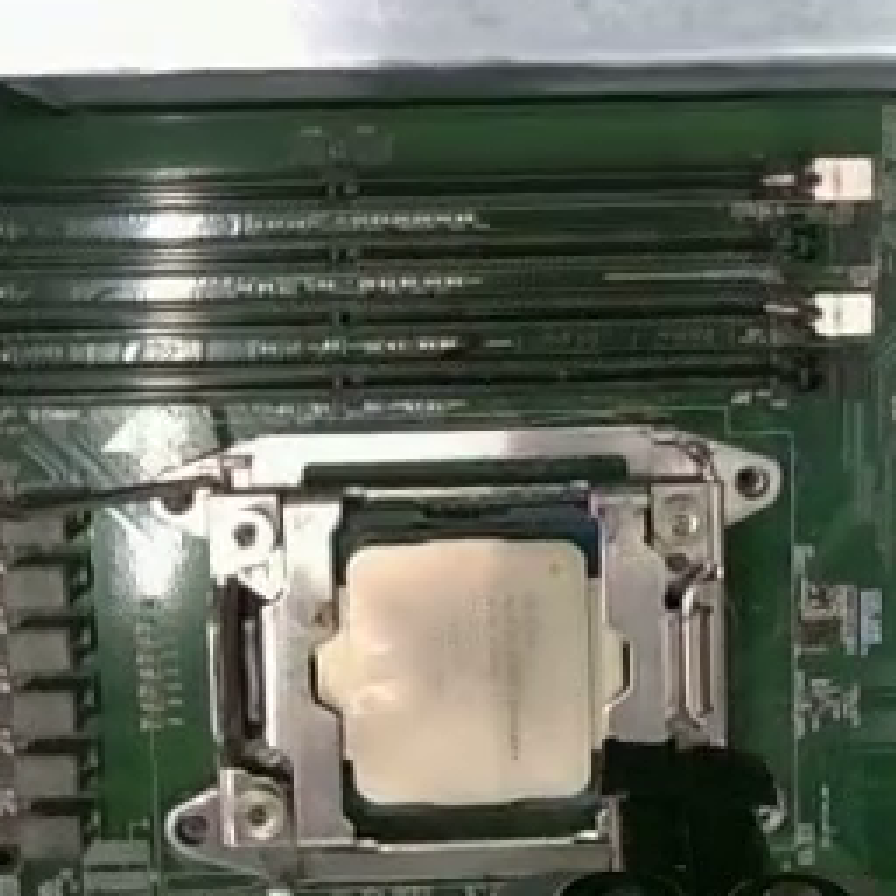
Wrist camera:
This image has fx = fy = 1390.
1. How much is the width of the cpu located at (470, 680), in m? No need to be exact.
Around 0.05 m
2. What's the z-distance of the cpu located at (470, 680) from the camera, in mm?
Around 226 mm
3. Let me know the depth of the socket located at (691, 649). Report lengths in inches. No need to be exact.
Around 9 in
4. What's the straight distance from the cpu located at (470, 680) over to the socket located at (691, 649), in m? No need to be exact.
Around 0.04 m
